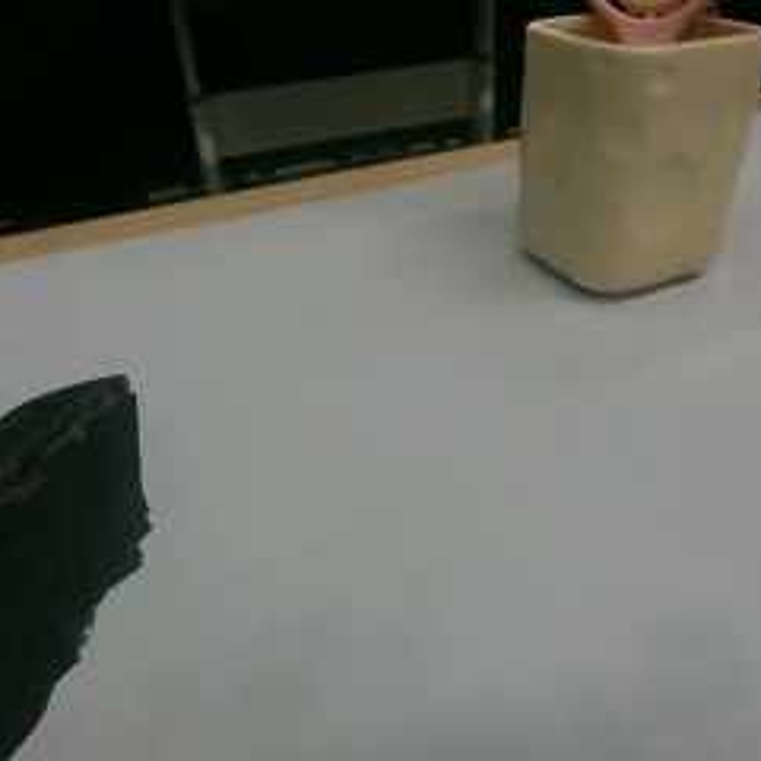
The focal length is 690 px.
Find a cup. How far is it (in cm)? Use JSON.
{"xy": [638, 147], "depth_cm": 28.0}
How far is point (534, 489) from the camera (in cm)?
22.9
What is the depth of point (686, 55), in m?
0.265
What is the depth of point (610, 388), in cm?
27.2
